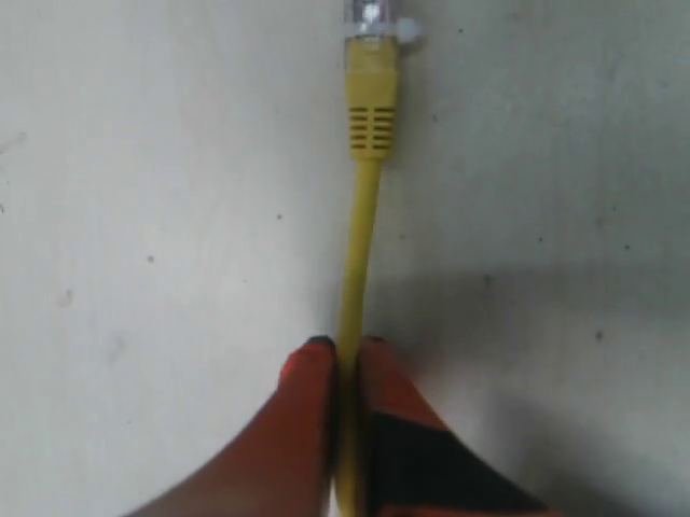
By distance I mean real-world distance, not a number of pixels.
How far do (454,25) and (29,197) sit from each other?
149 millimetres

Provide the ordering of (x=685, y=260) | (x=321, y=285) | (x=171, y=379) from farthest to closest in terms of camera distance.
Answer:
1. (x=171, y=379)
2. (x=321, y=285)
3. (x=685, y=260)

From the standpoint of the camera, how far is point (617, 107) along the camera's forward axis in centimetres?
10.4

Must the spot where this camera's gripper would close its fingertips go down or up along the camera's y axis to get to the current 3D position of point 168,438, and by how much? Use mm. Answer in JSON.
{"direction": "down", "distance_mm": 28}

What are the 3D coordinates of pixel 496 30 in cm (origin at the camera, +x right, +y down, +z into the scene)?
(3.2, -4.3, 11.3)

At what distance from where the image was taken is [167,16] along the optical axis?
15.1cm

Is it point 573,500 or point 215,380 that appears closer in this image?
point 573,500

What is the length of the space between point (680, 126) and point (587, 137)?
0.016 meters

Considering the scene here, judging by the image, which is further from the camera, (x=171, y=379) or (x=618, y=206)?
(x=171, y=379)

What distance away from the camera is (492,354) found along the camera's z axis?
0.377 feet

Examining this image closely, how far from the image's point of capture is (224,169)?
14.4 centimetres

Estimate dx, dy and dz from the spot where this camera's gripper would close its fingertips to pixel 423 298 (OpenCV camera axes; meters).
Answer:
(0.017, -0.017, 0.002)

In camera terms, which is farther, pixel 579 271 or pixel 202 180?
pixel 202 180

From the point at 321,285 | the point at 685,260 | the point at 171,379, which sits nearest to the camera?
the point at 685,260

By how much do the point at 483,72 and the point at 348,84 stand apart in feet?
0.095

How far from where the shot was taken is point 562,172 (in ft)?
0.354

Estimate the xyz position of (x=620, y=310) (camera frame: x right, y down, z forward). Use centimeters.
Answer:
(5.4, 1.5, 10.4)

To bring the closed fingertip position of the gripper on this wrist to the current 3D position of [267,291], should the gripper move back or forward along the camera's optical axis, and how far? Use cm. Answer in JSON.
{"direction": "forward", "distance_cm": 2.0}

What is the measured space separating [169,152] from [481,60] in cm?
8.9

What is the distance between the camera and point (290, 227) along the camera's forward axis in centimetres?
13.6

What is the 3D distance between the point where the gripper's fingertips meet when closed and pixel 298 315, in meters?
0.024

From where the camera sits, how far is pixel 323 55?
130 mm

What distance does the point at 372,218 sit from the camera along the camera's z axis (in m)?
0.113

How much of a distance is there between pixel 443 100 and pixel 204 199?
0.071 m

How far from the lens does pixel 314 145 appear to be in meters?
0.132

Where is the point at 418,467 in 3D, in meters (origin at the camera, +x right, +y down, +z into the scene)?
(0.010, 0.031, 0.070)
